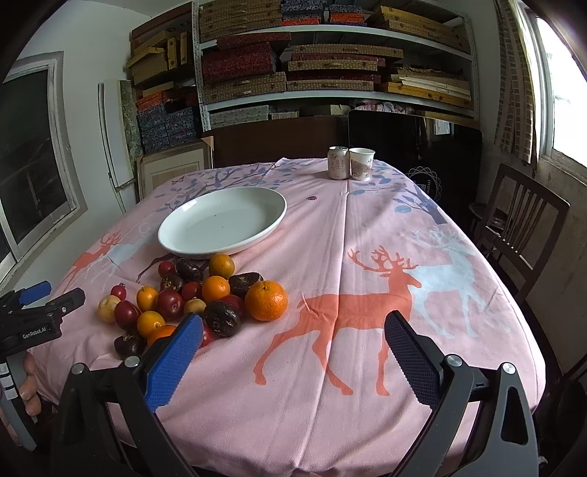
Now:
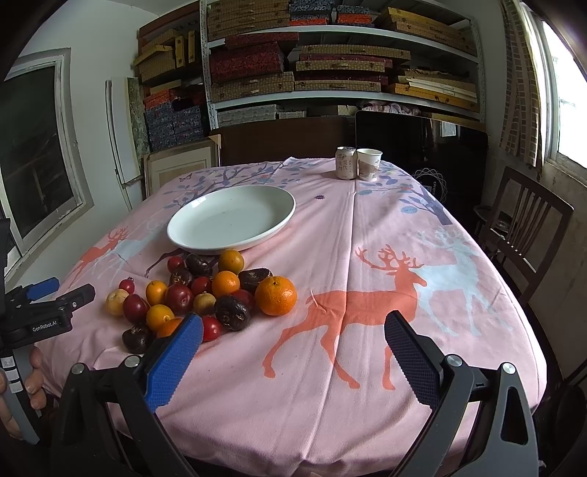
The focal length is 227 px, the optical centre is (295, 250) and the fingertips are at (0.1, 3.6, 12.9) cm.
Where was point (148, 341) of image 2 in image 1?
[139, 348]
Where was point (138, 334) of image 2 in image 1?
[129, 341]
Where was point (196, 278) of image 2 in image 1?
[187, 283]
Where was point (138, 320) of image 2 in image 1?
[129, 327]
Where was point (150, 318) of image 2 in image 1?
[141, 325]
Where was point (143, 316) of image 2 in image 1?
[135, 323]
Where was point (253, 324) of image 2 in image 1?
[243, 330]
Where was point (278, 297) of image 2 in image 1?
[268, 303]
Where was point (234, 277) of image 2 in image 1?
[224, 282]
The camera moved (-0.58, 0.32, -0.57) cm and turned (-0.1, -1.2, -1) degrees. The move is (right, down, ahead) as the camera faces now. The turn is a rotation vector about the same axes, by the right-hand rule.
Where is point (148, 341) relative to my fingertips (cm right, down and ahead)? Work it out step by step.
Match in image 1: (139, 348)
Lens distortion: too large to triangulate
Estimated depth ≈ 20.6 cm
Right of the camera ≈ -17.1 cm
Down from the camera ≈ 10.6 cm
Offset = (right, down, depth) − fingertips = (-17.1, 10.6, 20.6) − (0.1, 3.6, 12.9) = (-17.2, 7.0, 7.7) cm
Between the fingers? no
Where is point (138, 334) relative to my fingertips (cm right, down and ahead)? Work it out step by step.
Match in image 1: (129, 341)
Lens distortion: too large to triangulate
Estimated depth ≈ 20.4 cm
Right of the camera ≈ -18.4 cm
Down from the camera ≈ 9.9 cm
Offset = (right, down, depth) − fingertips = (-18.4, 9.9, 20.4) − (0.1, 3.6, 12.9) = (-18.5, 6.3, 7.5) cm
Between the fingers? no
